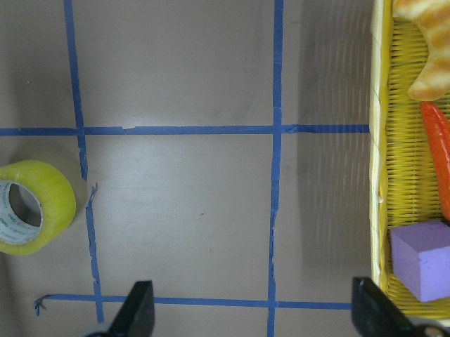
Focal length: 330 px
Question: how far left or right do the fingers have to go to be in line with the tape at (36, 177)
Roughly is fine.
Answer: 9 inches to the left, roughly.

